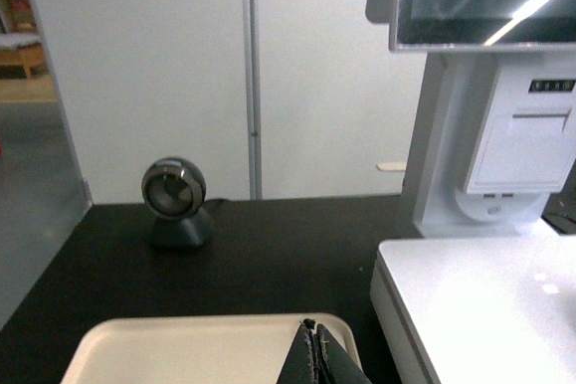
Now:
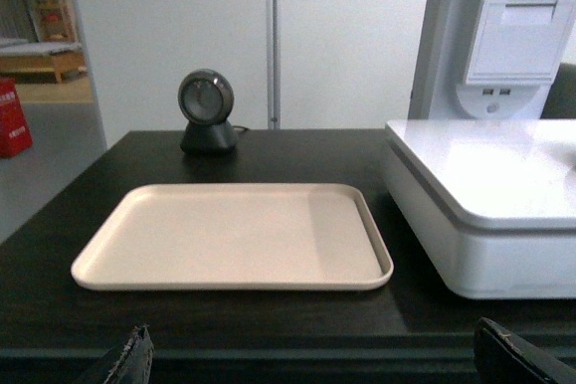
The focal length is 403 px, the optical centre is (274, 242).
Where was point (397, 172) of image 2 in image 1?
[391, 322]
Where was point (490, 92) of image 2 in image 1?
[492, 195]
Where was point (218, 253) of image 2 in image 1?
out of view
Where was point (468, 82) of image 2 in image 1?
[468, 191]
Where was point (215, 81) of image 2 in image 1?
[182, 173]
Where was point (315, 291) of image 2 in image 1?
out of view
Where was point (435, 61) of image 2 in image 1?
[431, 160]
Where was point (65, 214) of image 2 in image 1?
[10, 367]
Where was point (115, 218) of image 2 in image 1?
[68, 381]
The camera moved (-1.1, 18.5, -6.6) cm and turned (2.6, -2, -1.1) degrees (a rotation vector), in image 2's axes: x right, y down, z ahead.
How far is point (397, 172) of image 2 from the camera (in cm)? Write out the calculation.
Same point in image 1: (391, 322)
Lens distortion: small
Corrected for the turn = (391, 322) rotated by (-2.6, 2, 1.1) degrees = (406, 345)
Parallax in y = 345 - 172 = 173 px
Pixels from centre = 345 - 242 = 103 px
Depth = (focal length × move down - pixels from centre × move ahead) / parallax = (403 × 18.5 - 103 × (-6.6)) / 173 = (7455.5 - (-679.8)) / 173 = 8135.3 / 173 = 47.0 cm
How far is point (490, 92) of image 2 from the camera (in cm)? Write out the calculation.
Same point in image 1: (492, 195)
Lens distortion: small
Corrected for the turn = (492, 195) rotated by (-2.6, 2, 1.1) degrees = (510, 217)
Parallax in y = 217 - 92 = 125 px
Pixels from centre = 217 - 242 = -25 px
Depth = (focal length × move down - pixels from centre × move ahead) / parallax = (403 × 18.5 - (-25) × (-6.6)) / 125 = (7455.5 - 165) / 125 = 7290.5 / 125 = 58.3 cm
